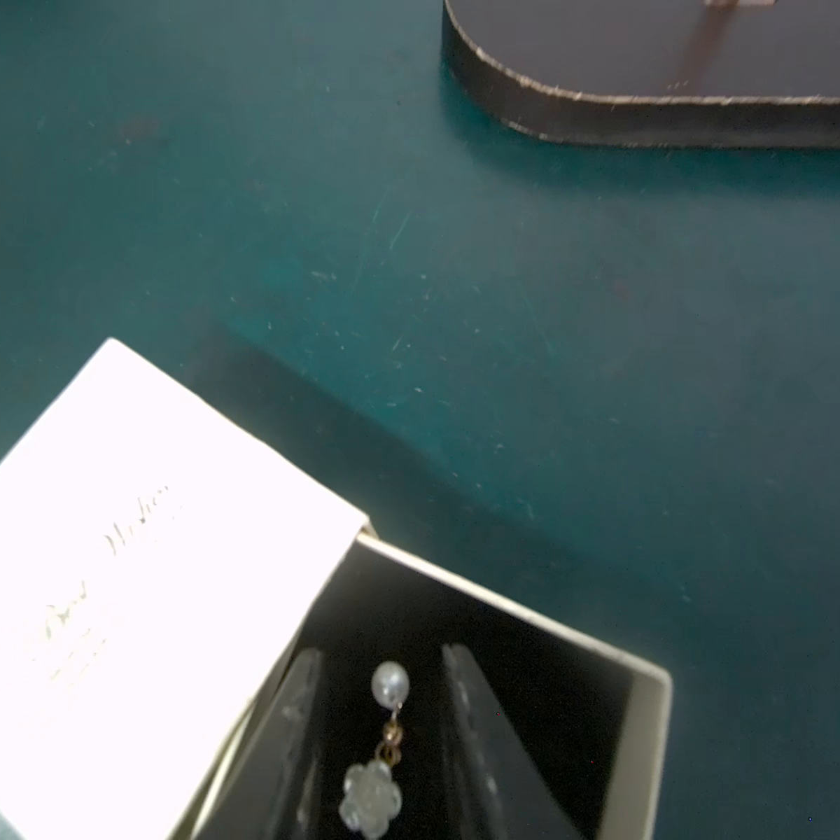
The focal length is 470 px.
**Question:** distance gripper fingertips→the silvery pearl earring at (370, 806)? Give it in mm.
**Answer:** Around 24 mm to the silvery pearl earring at (370, 806).

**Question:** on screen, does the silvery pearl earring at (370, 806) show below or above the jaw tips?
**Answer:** The silvery pearl earring at (370, 806) appears below the jaw tips in the camera image.

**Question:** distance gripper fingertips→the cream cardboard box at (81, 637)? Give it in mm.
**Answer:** Around 61 mm to the cream cardboard box at (81, 637).

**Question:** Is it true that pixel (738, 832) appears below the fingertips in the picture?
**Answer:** Yes.

